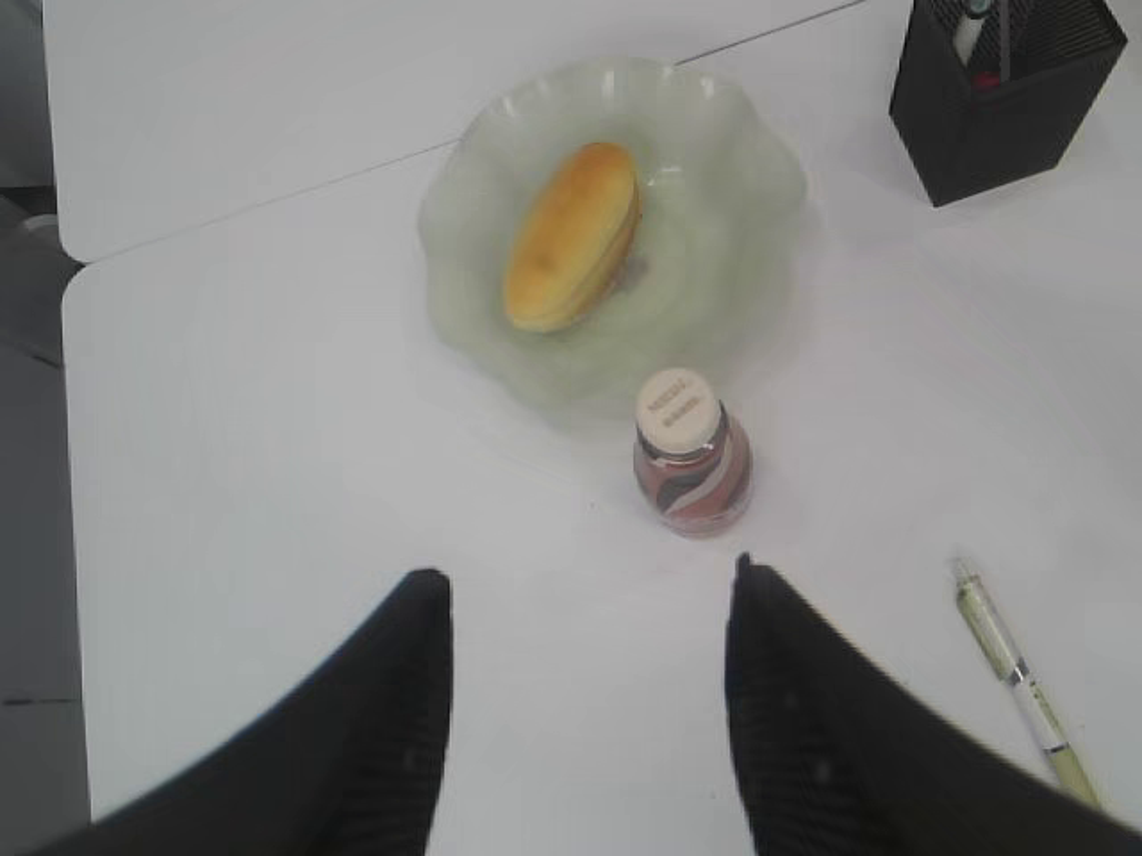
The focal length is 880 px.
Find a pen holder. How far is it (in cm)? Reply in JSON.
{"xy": [976, 129], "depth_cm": 44.2}
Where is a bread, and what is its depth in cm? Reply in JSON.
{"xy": [577, 232], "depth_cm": 48.0}
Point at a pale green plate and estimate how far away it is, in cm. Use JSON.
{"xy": [719, 179], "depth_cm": 51.9}
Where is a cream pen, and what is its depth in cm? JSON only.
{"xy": [973, 601], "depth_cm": 43.9}
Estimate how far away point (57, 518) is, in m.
1.116
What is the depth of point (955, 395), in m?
0.478
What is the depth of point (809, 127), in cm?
54.3
